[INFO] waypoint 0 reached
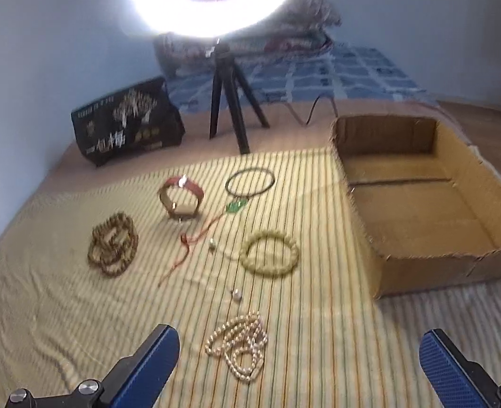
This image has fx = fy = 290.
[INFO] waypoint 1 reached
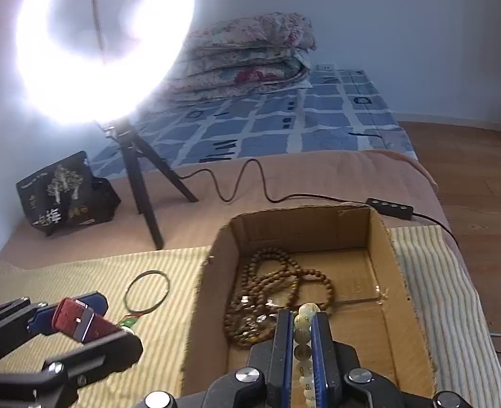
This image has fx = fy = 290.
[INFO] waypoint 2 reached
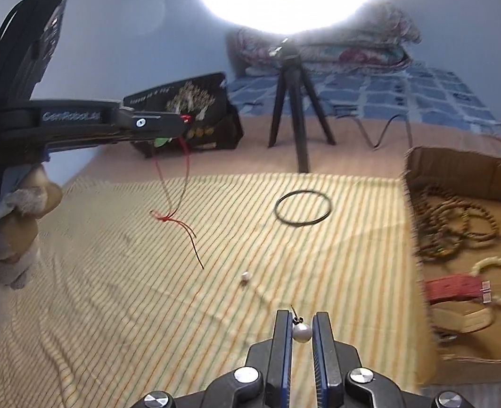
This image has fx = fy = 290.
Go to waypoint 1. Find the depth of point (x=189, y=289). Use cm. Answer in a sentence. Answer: Point (x=189, y=289) lies at roughly 33.6 cm from the camera.
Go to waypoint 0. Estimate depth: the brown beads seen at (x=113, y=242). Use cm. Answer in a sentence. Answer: The estimated depth of the brown beads seen at (x=113, y=242) from the camera is 36.0 cm.
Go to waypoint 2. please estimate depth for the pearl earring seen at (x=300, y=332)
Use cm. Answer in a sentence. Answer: The estimated depth of the pearl earring seen at (x=300, y=332) from the camera is 11.1 cm.
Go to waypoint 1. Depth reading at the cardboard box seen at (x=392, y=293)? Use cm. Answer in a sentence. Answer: The camera sees the cardboard box seen at (x=392, y=293) at a depth of 22.8 cm.
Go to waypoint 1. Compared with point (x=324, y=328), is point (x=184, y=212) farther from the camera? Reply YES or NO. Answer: YES
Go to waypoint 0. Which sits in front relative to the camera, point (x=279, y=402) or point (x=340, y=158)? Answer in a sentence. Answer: Out of point (x=279, y=402) and point (x=340, y=158), closest to the camera is point (x=279, y=402).
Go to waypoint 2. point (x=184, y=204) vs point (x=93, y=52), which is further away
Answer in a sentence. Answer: Between point (x=184, y=204) and point (x=93, y=52), the object deeper in the scene is point (x=93, y=52).
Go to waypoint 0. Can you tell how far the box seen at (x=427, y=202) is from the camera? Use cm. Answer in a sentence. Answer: The box seen at (x=427, y=202) is at a depth of 30.5 cm.
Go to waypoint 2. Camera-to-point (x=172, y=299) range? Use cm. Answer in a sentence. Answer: Judging by eye, point (x=172, y=299) is 26.7 cm from the camera.
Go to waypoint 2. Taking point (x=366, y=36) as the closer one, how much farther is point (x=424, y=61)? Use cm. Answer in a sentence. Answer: Point (x=424, y=61) is more remote from the camera than point (x=366, y=36) by 31.9 cm.
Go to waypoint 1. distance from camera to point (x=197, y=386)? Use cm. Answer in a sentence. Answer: The camera sees point (x=197, y=386) at a depth of 19.2 cm.
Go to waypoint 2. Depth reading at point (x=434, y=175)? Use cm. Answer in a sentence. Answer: The distance from the camera to point (x=434, y=175) is 30.5 cm.
